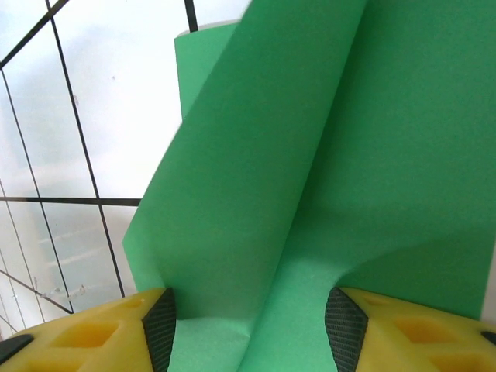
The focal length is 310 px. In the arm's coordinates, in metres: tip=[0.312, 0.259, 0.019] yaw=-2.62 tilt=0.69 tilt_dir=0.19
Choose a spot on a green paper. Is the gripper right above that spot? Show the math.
Green paper: pixel (391, 217)
Going straight down, the gripper lands at: (272, 288)
Gap right in the picture ≈ 0.033 m
Gap up in the picture ≈ 0.029 m
Picture right, in the arm's axes = (cos(yaw), sin(yaw)) = (cos(-2.62), sin(-2.62)) = (-0.867, -0.498)
Picture up, in the arm's axes = (-sin(yaw), cos(yaw)) = (0.498, -0.867)
Move = gap right * picture right + gap up * picture up = 0.033 * (-0.867, -0.498) + 0.029 * (0.498, -0.867) = (-0.014, -0.042) m
Goal = tip + move = (0.312, 0.259) + (-0.014, -0.042) = (0.298, 0.217) m
Distance to move = sqrt((-0.014)^2 + (-0.042)^2) = 0.044 m
Lined up (within 0.02 m)? 0.044 >= 0.02, so no
